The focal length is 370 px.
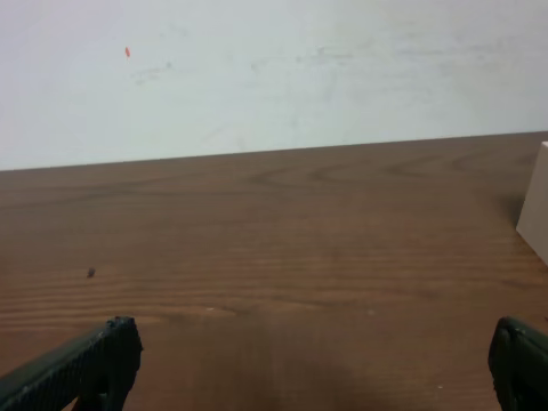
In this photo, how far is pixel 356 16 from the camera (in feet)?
1.633

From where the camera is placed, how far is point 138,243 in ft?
1.413

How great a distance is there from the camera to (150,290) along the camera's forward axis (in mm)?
364

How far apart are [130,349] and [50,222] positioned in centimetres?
46.6

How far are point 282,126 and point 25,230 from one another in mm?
368

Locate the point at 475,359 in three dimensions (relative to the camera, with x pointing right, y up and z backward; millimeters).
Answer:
(148, -113, -258)

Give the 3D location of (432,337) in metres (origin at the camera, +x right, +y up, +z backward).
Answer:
(0.124, -0.103, -0.279)

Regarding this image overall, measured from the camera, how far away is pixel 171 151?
2.016ft

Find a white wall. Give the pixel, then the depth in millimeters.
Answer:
[282, 69], 539 millimeters

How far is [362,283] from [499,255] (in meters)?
0.143

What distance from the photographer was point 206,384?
0.271 metres

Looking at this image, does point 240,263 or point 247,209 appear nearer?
point 240,263

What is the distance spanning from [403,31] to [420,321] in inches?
15.99

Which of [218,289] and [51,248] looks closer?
[218,289]

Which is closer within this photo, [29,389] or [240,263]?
[29,389]

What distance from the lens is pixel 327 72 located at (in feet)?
1.767

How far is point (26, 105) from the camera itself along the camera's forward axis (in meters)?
0.580

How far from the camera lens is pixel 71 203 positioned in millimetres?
531
